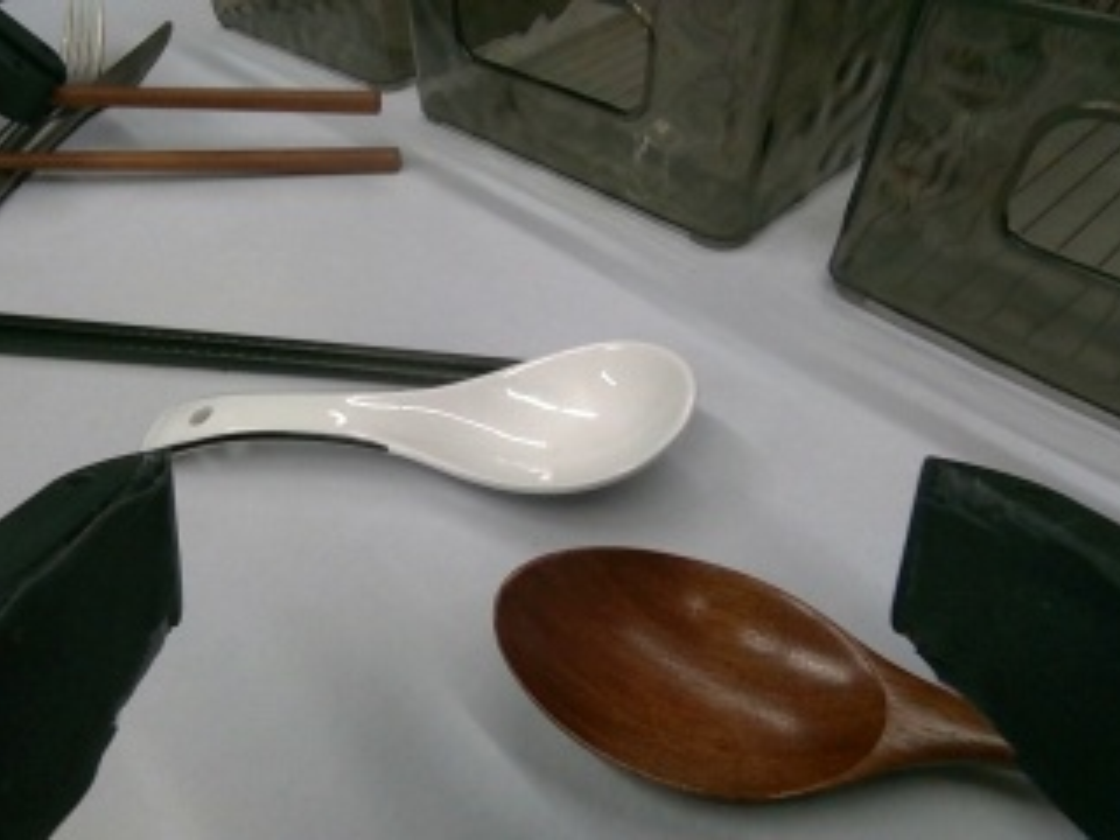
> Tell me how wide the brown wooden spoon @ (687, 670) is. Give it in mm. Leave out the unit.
36
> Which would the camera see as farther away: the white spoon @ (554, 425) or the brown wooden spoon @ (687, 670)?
white spoon
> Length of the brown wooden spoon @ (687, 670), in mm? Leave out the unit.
79
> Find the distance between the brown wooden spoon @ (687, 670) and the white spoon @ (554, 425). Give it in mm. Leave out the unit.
61
